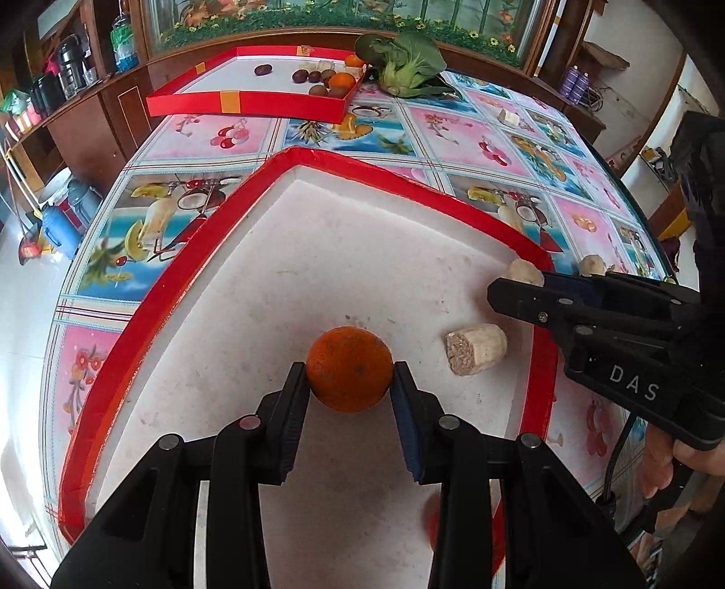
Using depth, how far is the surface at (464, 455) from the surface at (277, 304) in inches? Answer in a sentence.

The surface at (464, 455) and the surface at (277, 304) sit about 4.6 in from each other.

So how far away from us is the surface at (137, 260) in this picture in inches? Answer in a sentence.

From the lens, the surface at (137, 260) is about 6.0 in away.

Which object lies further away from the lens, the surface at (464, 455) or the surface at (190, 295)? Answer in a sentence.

Of the surface at (464, 455) and the surface at (190, 295), the more remote from the camera is the surface at (190, 295).

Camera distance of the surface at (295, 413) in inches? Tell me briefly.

The surface at (295, 413) sits 3.5 in from the camera.

